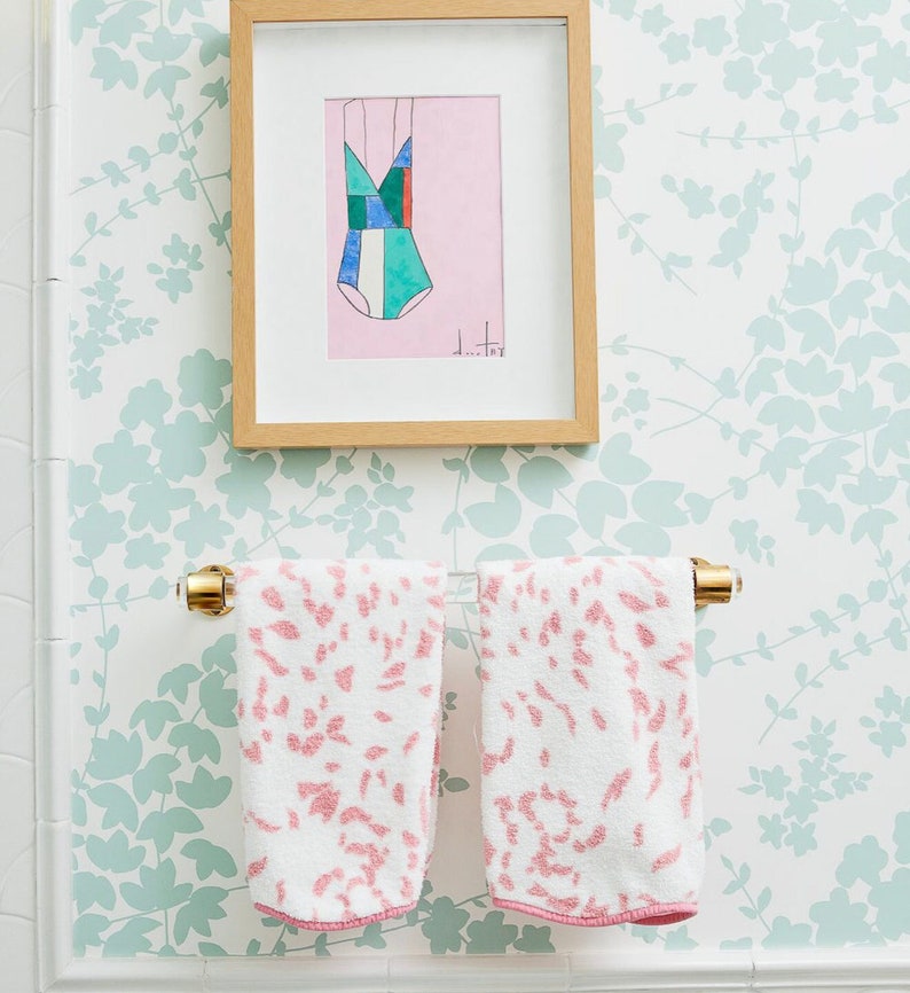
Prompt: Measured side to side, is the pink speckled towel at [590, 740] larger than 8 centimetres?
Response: yep

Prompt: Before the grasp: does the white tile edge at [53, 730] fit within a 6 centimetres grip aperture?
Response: yep

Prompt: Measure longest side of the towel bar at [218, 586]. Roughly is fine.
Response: approx. 45 centimetres

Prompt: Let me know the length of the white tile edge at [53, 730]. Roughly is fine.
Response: approx. 15 centimetres

